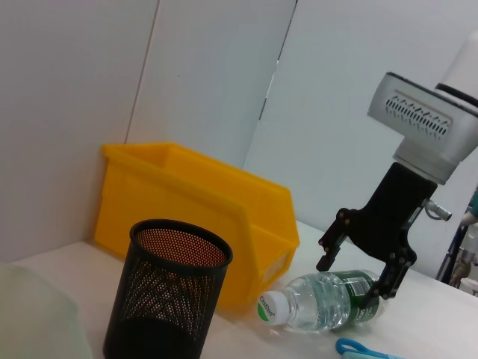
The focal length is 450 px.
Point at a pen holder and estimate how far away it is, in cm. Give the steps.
Location: (168, 300)
Edges: (118, 284), (215, 307)
Apparent size = √((215 − 118)² + (307 − 284)²) = 100 px
Actual size ≈ 7.7 cm
Depth = focal length × actual size ÷ apparent size = 450 × 7.7 ÷ 100 = 34.6 cm
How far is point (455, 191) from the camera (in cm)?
77.3
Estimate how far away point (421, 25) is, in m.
0.762
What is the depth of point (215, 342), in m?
0.422
